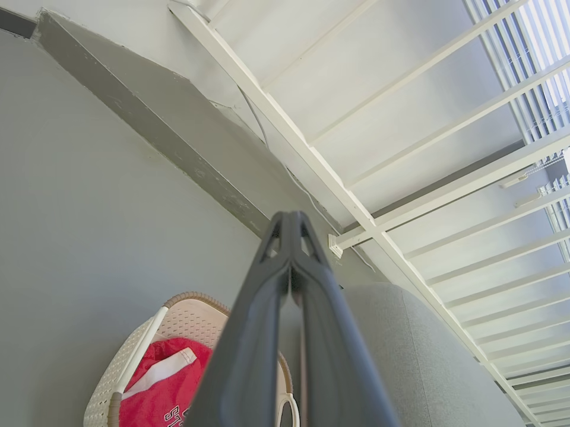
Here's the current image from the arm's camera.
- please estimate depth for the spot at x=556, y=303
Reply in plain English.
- The spot at x=556, y=303 sits 104.9 centimeters from the camera.
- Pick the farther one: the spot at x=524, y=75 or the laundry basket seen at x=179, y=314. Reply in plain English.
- For the spot at x=524, y=75 versus the laundry basket seen at x=179, y=314, the deeper object is the spot at x=524, y=75.
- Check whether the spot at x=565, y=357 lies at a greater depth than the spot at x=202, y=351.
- Yes.
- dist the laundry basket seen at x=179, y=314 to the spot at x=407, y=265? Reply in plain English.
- The actual distance between the laundry basket seen at x=179, y=314 and the spot at x=407, y=265 is close to 80.5 centimeters.
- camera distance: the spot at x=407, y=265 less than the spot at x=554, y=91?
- No.
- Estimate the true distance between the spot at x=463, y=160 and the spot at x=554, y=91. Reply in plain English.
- In the real scene, the spot at x=463, y=160 and the spot at x=554, y=91 are separated by 29.5 centimeters, point to point.
